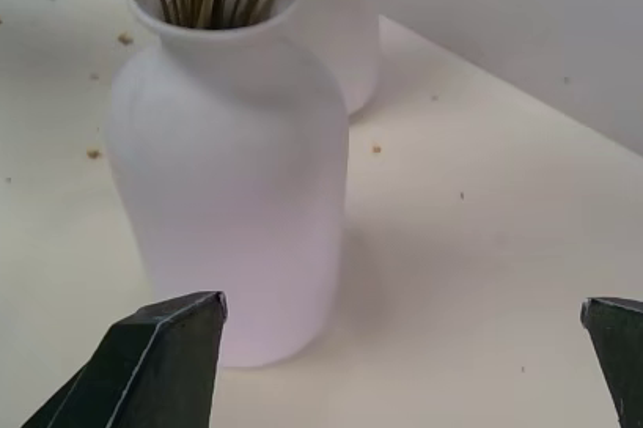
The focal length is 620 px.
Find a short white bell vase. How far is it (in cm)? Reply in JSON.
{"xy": [228, 126], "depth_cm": 18.0}
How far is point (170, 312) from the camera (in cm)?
8.4
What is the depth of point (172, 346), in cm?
7.7
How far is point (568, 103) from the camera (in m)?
0.41
